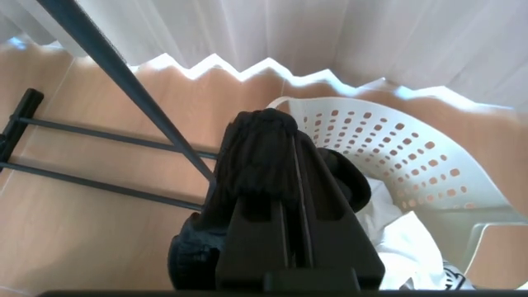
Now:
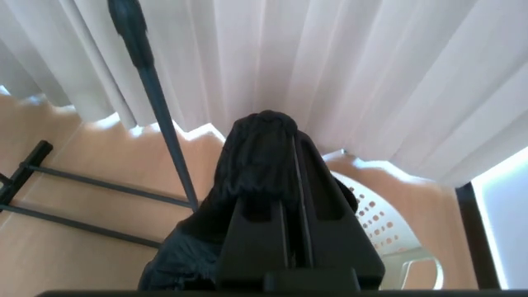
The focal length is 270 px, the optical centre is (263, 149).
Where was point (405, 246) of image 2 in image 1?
[478, 202]
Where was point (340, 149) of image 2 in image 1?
[380, 78]
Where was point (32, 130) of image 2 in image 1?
[19, 78]
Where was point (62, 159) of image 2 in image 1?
[55, 108]
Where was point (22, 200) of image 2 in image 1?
[20, 156]
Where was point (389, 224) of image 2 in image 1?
[454, 172]
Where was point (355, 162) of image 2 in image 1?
[400, 92]
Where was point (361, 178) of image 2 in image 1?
[410, 110]
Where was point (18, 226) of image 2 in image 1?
[21, 184]
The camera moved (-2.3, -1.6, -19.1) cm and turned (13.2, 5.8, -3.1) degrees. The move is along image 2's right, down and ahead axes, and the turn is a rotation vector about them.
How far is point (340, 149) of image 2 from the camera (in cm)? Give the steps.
Match in image 1: (380, 78)
Lens distortion: small
Without the rotation = (380, 78) rotated by (-13.2, -5.8, 3.1) degrees = (348, 148)
Shift in x = 348 - 340 = 8 px, too small to triangulate
Depth ≈ 112.7 cm
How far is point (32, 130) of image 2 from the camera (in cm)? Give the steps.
Match in image 1: (19, 78)
Lens distortion: small
Without the rotation = (19, 78) rotated by (-13.2, -5.8, 3.1) degrees = (-21, 123)
Shift in x = -21 - 32 = -53 px
Pixels from centre = -21 - 263 = -284 px
Depth = (focal length * move right - pixels from centre * move ahead) / shift = (270 * (-2.3) - (-284) * (-19.1)) / (-53) = (-621 - 5424.4) / (-53) = -6045.4 / (-53) = 114.1 cm
